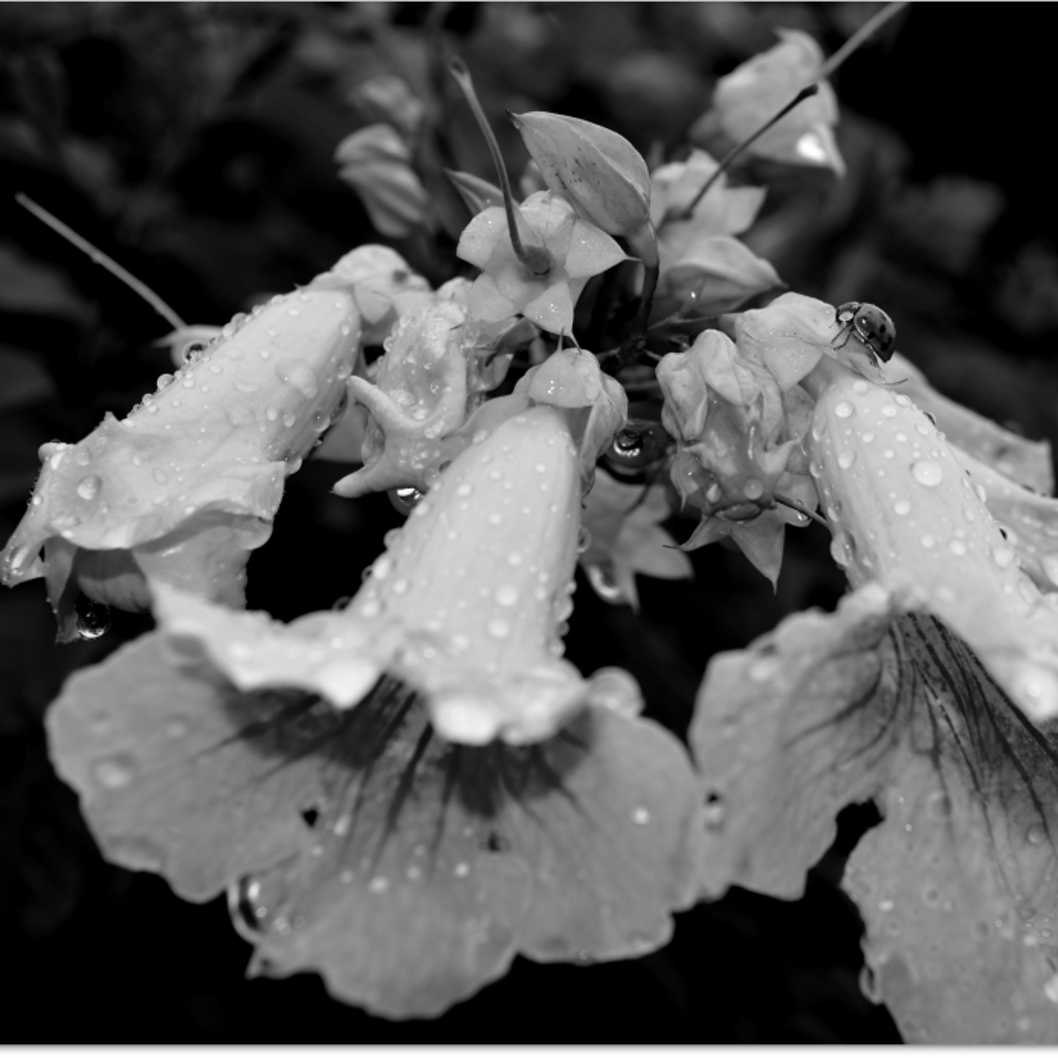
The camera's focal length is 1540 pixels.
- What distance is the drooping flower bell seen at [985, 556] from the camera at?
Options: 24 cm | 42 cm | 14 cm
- 14 cm
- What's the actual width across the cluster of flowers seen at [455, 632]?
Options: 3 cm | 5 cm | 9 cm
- 9 cm
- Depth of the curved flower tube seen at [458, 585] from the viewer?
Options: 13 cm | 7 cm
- 13 cm
